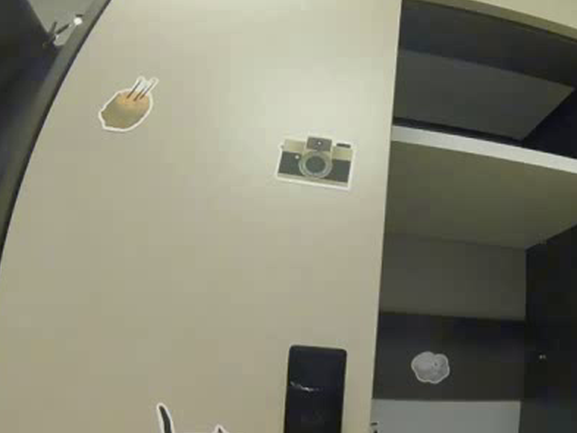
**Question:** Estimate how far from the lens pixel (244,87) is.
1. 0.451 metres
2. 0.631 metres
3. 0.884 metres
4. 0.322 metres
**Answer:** 4.

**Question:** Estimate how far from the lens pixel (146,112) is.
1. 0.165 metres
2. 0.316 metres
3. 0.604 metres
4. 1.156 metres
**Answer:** 2.

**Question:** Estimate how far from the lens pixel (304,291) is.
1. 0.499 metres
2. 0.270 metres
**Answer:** 2.

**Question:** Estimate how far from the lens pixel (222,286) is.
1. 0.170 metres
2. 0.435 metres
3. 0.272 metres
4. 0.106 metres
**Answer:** 3.

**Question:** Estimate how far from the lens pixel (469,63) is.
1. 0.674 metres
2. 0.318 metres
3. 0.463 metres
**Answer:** 3.

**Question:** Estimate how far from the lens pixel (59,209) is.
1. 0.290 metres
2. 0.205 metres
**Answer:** 1.

